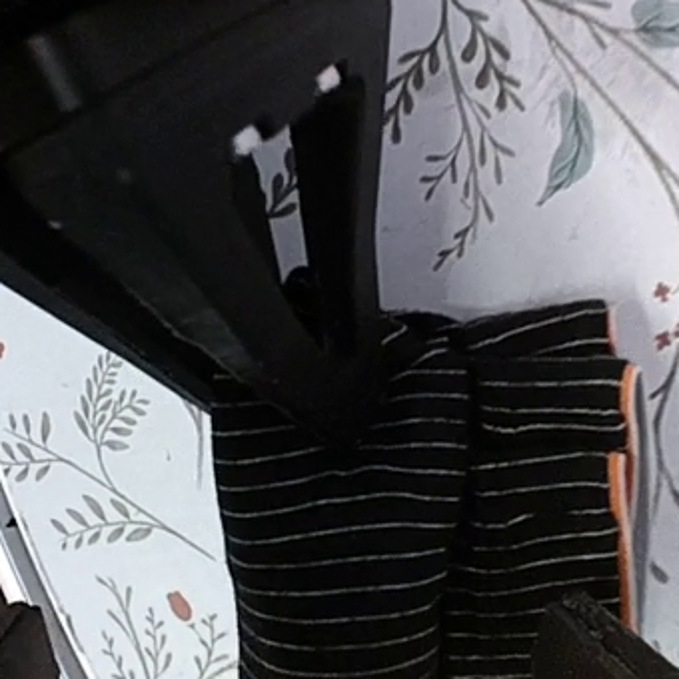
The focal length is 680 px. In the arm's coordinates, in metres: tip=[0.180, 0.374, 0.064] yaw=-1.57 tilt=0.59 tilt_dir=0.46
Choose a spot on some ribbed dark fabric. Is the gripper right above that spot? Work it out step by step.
Ribbed dark fabric: pixel (400, 560)
Going straight down, the gripper lands at: (320, 603)
Error right in the picture ≈ 0.013 m
Error up in the picture ≈ 0.008 m
Picture right, in the arm's axes = (cos(yaw), sin(yaw)) = (cos(-1.57), sin(-1.57)) = (0.001, -1.000)
Picture up, in the arm's axes = (-sin(yaw), cos(yaw)) = (1.000, 0.001)
Move = error right × picture right + error up × picture up = 0.013 × (0.001, -1.000) + 0.008 × (1.000, 0.001) = (0.008, -0.013) m
Goal = tip + move = (0.180, 0.374) + (0.008, -0.013) = (0.188, 0.361) m
Length of the move = √(0.008² + (-0.013)²) = 0.015 m
Lined up (within 0.02 m)? 0.015 < 0.02, so yes
